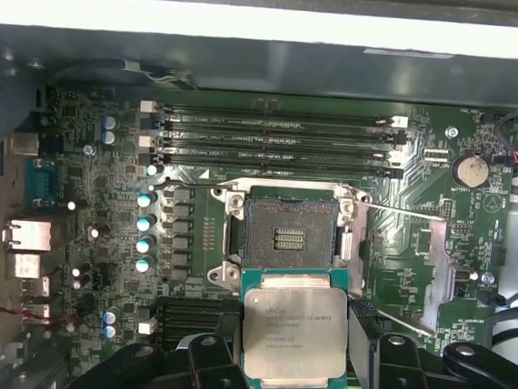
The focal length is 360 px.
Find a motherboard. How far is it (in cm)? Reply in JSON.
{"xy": [193, 191], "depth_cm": 23.2}
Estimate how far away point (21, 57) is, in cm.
15.9
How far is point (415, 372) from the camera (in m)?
0.09
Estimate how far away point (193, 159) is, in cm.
23.0
